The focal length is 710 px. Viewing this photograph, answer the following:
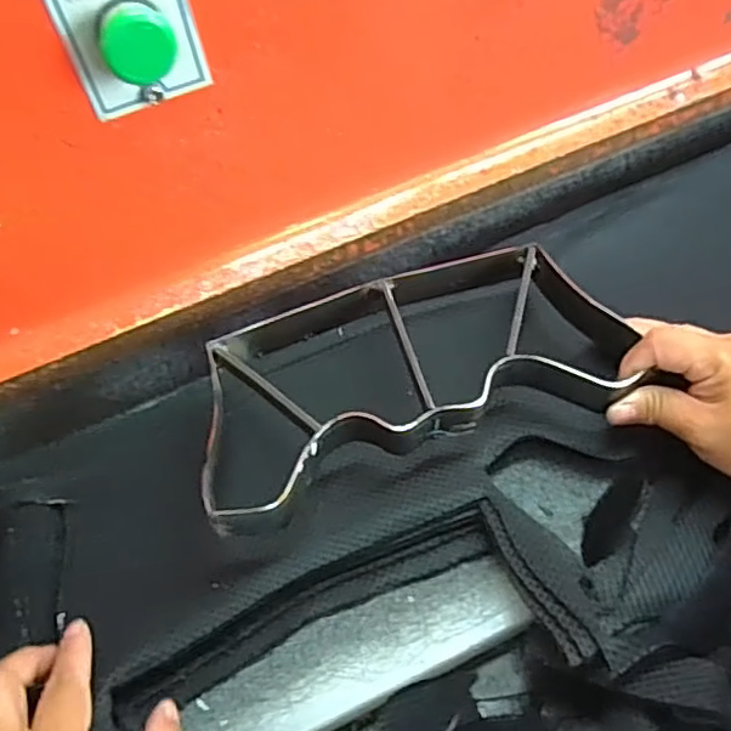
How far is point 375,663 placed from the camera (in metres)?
0.410

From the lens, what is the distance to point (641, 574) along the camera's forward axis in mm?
396

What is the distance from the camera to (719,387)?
0.389m

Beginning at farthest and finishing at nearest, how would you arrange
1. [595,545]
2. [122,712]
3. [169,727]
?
[595,545] → [122,712] → [169,727]

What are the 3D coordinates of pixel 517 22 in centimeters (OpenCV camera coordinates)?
(9.1, -20.5, 42.6)

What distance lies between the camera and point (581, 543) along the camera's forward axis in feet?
1.434

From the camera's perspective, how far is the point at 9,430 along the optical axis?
0.511 metres

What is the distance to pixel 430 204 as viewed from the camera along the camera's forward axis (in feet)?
1.591

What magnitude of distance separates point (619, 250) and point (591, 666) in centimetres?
31.7

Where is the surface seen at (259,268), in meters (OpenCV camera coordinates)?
(-0.069, -0.063, 0.464)

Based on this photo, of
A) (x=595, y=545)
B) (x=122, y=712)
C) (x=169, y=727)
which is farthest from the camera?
(x=595, y=545)

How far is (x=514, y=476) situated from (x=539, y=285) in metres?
0.133

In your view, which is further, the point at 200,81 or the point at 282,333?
the point at 282,333

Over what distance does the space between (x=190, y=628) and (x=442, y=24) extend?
1.213 feet

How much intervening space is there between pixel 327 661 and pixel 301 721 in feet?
0.112

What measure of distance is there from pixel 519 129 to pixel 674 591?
310 millimetres

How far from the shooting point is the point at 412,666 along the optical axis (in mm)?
408

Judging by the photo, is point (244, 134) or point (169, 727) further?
point (244, 134)

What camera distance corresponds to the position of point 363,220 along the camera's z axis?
480mm

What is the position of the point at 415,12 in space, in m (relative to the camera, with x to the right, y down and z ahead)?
(0.028, -0.194, 0.393)

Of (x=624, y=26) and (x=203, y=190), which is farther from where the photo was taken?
(x=624, y=26)

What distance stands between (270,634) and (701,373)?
0.943ft

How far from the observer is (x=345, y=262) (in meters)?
0.482
